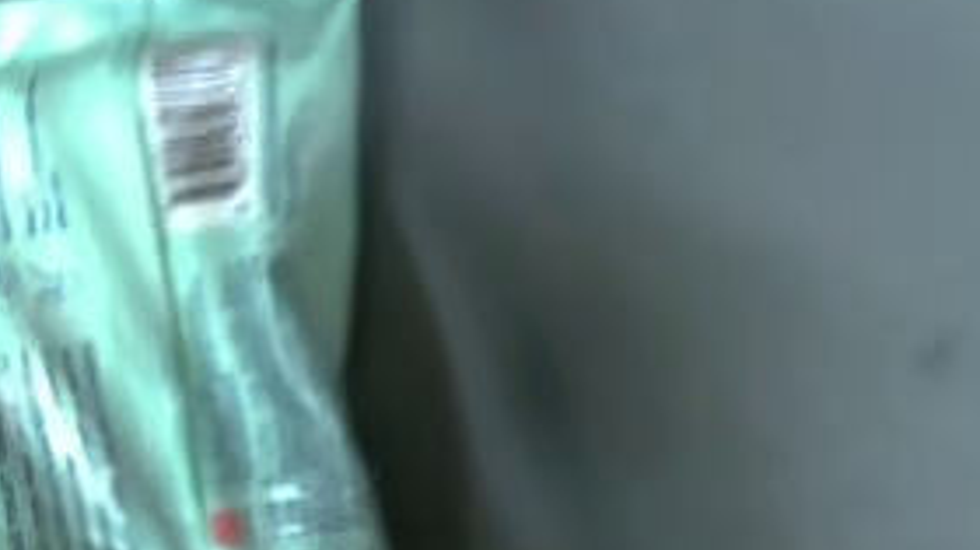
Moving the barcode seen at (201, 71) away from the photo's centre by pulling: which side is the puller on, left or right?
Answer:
left
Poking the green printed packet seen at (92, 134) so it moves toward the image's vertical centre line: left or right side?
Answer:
left
